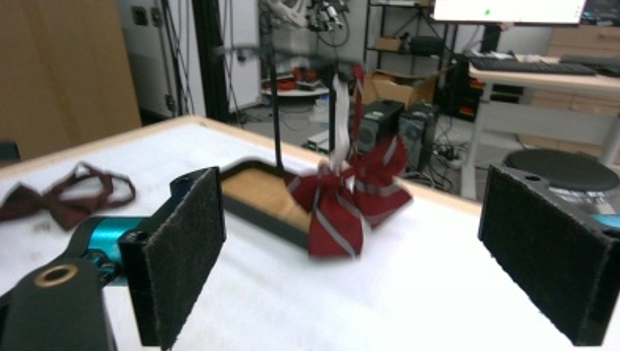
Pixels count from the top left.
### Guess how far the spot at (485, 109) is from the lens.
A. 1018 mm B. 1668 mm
B.

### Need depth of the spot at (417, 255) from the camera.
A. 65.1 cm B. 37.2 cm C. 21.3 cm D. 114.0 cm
B.

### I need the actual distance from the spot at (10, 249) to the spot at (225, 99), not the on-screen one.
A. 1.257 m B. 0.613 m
A.

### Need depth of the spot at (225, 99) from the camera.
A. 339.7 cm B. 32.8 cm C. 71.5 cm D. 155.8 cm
D.

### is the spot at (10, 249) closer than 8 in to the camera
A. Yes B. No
B.

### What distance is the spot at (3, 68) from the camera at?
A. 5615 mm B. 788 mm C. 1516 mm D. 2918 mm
C.

